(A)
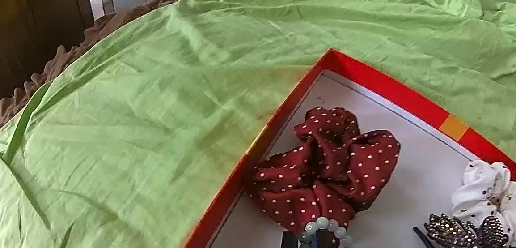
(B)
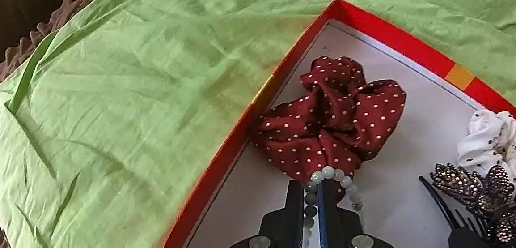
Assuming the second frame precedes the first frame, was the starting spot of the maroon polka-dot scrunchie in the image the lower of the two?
no
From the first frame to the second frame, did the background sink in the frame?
no
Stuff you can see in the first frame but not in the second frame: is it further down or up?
up
